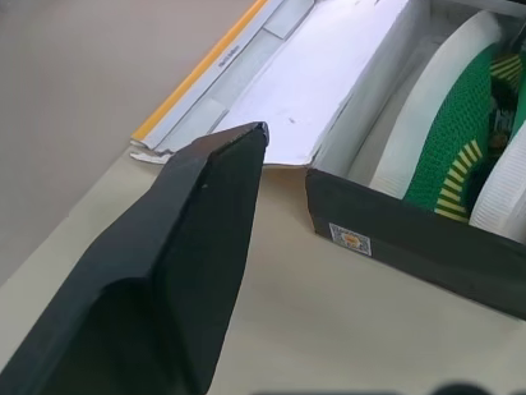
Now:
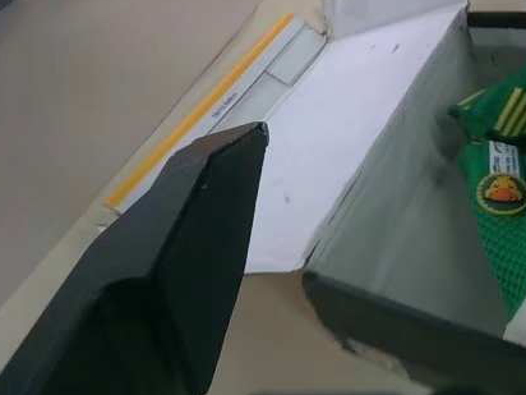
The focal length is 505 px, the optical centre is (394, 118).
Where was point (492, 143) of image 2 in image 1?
moved
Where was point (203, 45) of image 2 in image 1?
[187, 55]
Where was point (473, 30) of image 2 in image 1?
moved
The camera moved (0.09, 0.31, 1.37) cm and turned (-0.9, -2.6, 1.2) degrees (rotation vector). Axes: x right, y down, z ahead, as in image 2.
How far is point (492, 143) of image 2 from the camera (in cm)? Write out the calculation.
Match in image 1: it moved, so can't triangulate
Estimated depth ≈ 24.3 cm
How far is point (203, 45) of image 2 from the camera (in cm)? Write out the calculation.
Match in image 1: (187, 55)
Lens distortion: small
With the camera's turn undone = (187, 55) rotated by (0.9, 2.6, -1.2) degrees = (212, 52)
Shift in x = 212 - 203 = 9 px, too small to triangulate
Estimated depth ≈ 35.4 cm
